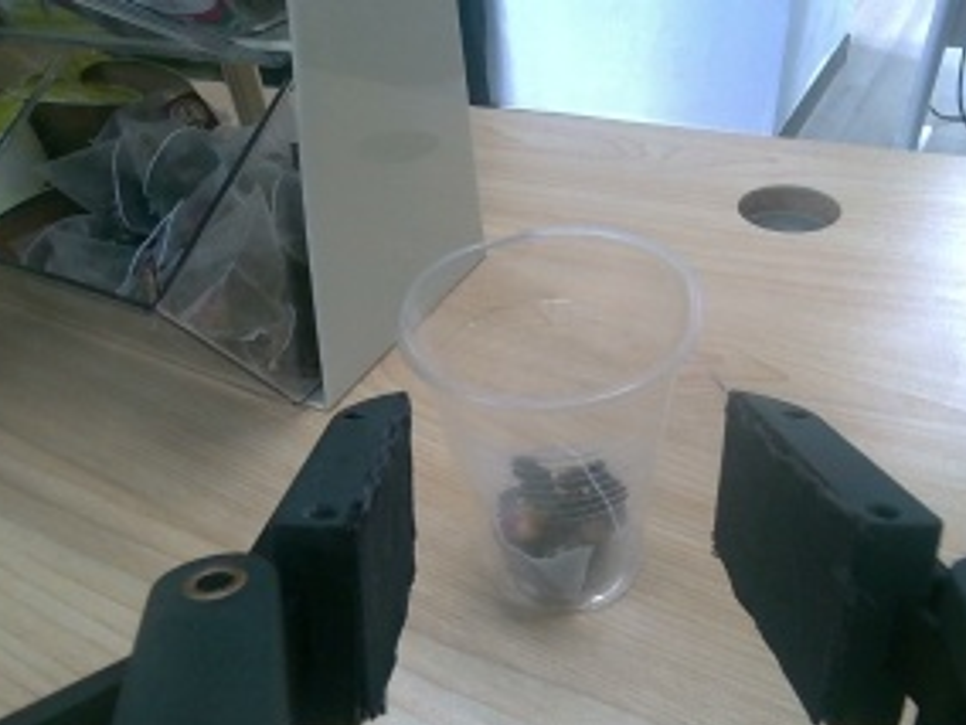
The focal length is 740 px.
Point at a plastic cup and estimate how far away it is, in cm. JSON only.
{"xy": [545, 345], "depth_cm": 21.8}
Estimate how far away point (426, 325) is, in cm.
18.3
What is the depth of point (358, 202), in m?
0.271
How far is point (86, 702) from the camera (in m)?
0.064
